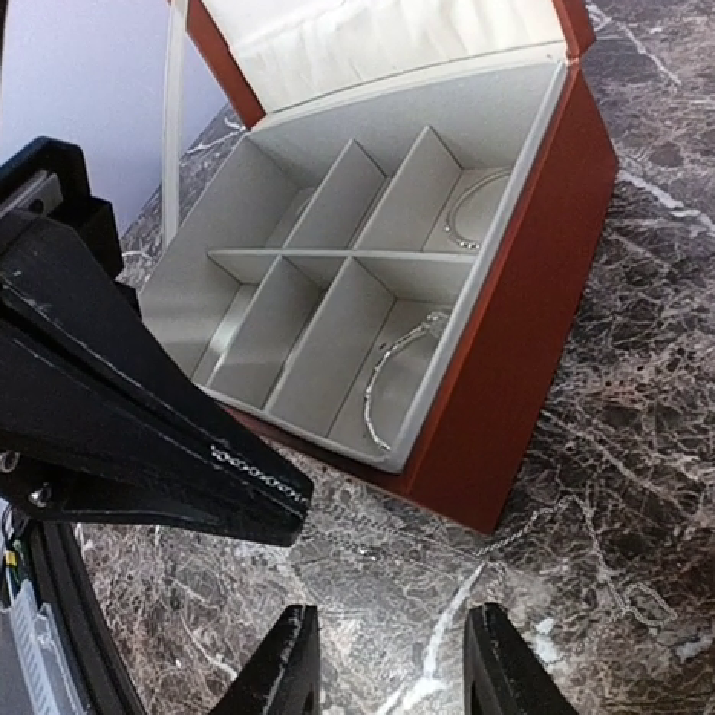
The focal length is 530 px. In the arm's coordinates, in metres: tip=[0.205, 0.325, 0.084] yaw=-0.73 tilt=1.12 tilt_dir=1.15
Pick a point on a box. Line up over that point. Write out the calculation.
Box: pixel (527, 299)
Where the gripper would land: (520, 637)
Gap right in the image ≈ 0.027 m
Gap up in the image ≈ 0.098 m
Image right, in the arm's axes = (cos(yaw), sin(yaw)) = (cos(-0.73), sin(-0.73)) = (0.745, -0.667)
Image up, in the arm's axes = (-sin(yaw), cos(yaw)) = (0.667, 0.745)
Move = gap right × image right + gap up × image up = 0.027 × (0.745, -0.667) + 0.098 × (0.667, 0.745) = (0.085, 0.055) m
New position = tip + move = (0.205, 0.325) + (0.085, 0.055) = (0.290, 0.380) m
Distance to move = √(0.085² + 0.055²) = 0.101 m
Lined up already (within 0.02 m)? 0.101 ≥ 0.02, so no
